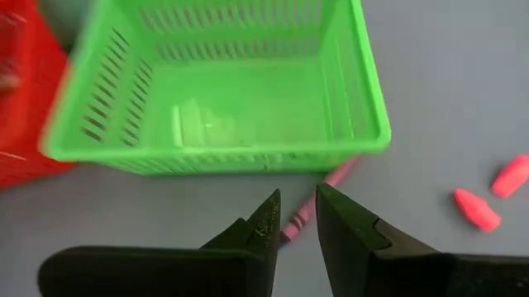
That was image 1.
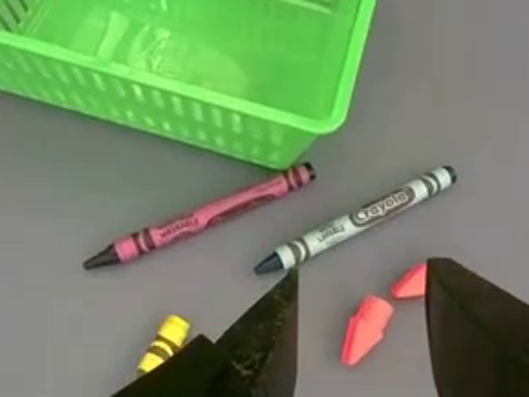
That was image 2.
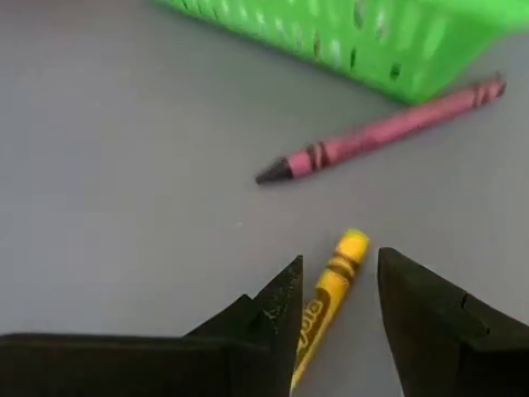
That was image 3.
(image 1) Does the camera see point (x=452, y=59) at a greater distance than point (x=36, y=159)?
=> Yes
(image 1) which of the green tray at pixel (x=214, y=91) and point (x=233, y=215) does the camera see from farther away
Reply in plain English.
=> Of the green tray at pixel (x=214, y=91) and point (x=233, y=215), the more distant from the viewpoint is the green tray at pixel (x=214, y=91).
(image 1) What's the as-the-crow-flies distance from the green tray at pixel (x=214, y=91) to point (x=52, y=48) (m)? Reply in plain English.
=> Straight-line distance, the green tray at pixel (x=214, y=91) to point (x=52, y=48): 0.112 m.
